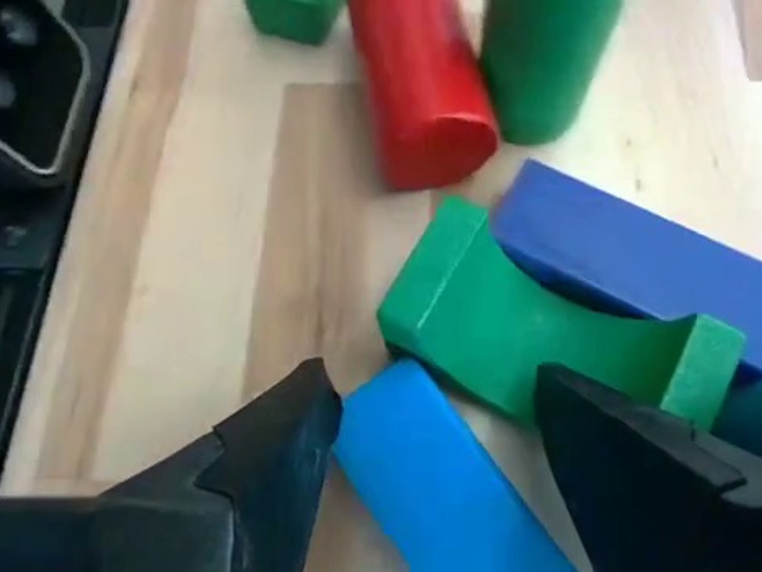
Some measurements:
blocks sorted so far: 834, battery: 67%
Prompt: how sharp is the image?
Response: a bit soft and blurry

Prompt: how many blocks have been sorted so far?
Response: 834 blocks have been sorted so far.

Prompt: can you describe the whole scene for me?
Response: several painted blocks in red, green and blue are lying on a pale wooden surface with a striped grain. two black gripper fingers come in from the bottom, on either side of a light blue block. there's some black equipment along the left edge.

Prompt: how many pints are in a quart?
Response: two pints

Prompt: distance from camera to the dark blue bar located at (661, 277)?
Response: It's about 10.3 cm away.

Prompt: To aim at the light blue bar located at (433, 473), where should the TCP go, across and up or down?
Response: Shift it 0.3 cm left and 0.9 cm down.

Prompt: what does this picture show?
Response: a black gripper reaching down over colourful toy blocks on a light wooden surface.

